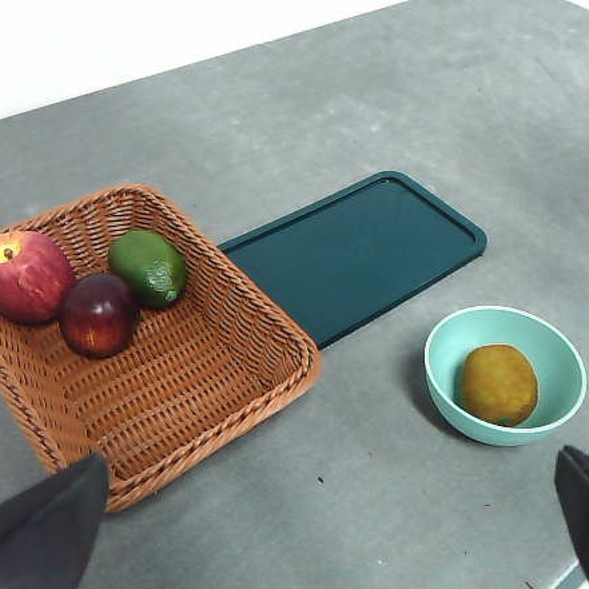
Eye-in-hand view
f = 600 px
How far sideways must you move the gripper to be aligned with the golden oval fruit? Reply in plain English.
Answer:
12.2 centimeters to the right, roughly.
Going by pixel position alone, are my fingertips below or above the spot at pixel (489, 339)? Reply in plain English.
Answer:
The fingertips appear below the spot at pixel (489, 339) in the picture.
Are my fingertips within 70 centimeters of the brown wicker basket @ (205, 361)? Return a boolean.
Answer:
true
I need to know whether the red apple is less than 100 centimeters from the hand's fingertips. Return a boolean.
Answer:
true
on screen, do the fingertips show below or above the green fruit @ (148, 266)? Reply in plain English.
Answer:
The fingertips appear below the green fruit @ (148, 266) in the photo.
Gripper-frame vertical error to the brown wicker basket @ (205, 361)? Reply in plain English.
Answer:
Shift 13.8 centimeters down.
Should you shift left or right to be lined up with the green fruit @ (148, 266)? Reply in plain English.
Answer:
Looks like left.
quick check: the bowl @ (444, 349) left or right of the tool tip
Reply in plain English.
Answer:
Right, judging by the image.
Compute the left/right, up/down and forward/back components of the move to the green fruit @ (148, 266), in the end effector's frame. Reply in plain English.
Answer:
It's 15.6 centimeters to the left, 6.3 centimeters down and 38.5 centimeters forward in the gripper's frame.
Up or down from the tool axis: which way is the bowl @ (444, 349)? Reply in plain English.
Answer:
In gripper coordinates, pointing straight at the bowl @ (444, 349) requires the gripper to move down.
